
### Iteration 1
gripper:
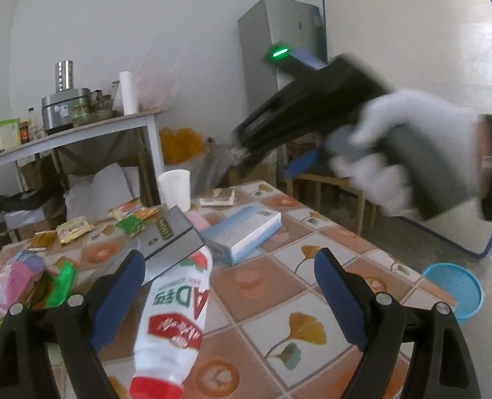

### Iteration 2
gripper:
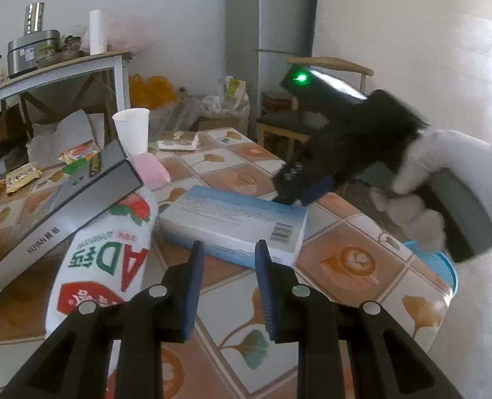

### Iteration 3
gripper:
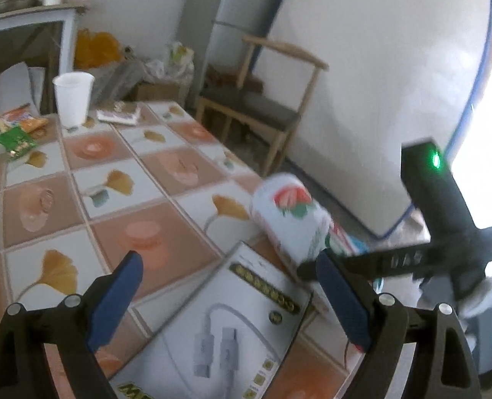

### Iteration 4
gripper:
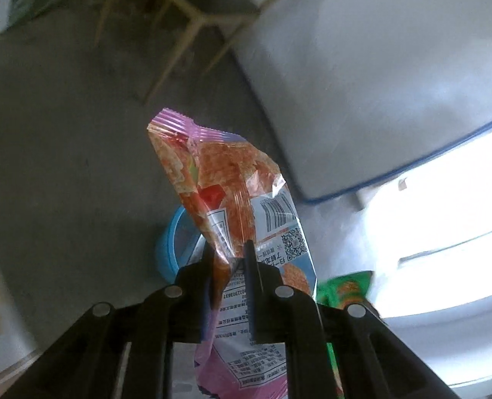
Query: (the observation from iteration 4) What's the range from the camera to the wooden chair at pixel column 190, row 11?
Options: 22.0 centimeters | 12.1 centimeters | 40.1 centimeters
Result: 40.1 centimeters
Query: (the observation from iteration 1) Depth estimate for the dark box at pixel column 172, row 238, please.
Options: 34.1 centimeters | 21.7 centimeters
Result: 21.7 centimeters
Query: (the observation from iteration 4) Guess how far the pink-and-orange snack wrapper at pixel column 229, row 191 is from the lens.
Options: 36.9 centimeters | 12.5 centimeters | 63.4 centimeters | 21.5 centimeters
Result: 12.5 centimeters
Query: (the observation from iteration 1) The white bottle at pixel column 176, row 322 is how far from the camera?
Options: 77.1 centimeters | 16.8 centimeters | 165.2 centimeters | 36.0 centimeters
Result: 16.8 centimeters
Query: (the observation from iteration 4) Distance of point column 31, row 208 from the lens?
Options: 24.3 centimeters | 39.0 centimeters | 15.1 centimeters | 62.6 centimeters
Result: 39.0 centimeters
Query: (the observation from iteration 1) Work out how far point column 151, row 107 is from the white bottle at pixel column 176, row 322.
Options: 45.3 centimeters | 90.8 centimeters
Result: 90.8 centimeters
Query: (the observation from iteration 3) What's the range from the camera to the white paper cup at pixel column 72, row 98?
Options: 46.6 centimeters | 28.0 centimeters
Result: 28.0 centimeters
